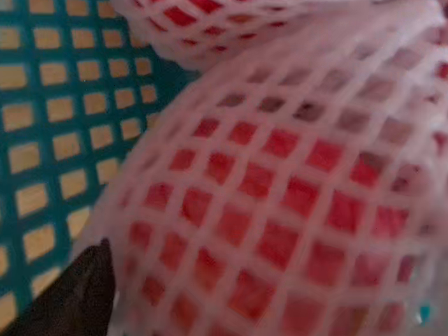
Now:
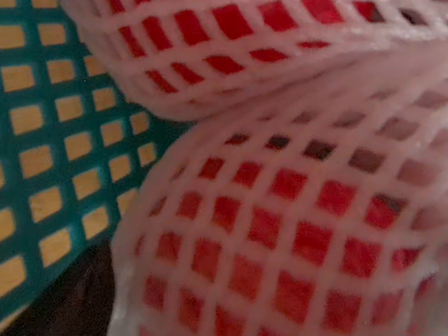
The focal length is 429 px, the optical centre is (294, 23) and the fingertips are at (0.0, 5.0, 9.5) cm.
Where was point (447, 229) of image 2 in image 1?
[430, 198]
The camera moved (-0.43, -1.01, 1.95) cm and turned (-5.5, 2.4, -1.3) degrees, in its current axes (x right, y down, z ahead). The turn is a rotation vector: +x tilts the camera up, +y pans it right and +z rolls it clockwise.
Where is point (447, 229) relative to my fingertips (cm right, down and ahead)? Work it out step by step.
Same point in image 1: (430, 198)
Lens distortion: small
With the camera's turn undone = (430, 198) rotated by (5.5, -2.4, 1.3) degrees = (403, 153)
Disparity in y = 153 − 229 = -76 px
Pixels from centre = 153 − 23 = 130 px
Depth = (focal length × move down − pixels from centre × move ahead) ÷ disparity = (429 × (-1.01) − 130 × 1.95) ÷ (-76) = (-433.29 − 253.5) ÷ (-76) = -686.79 ÷ (-76) = 9.0 cm
Right of the camera ≈ 3.2 cm
Down from the camera ≈ 4.1 cm
Offset = (right, down, depth) − fingertips = (3.2, 4.1, 9.0) − (0.0, 5.0, 9.5) = (3.2, -0.9, -0.5) cm
Between the fingers? maybe
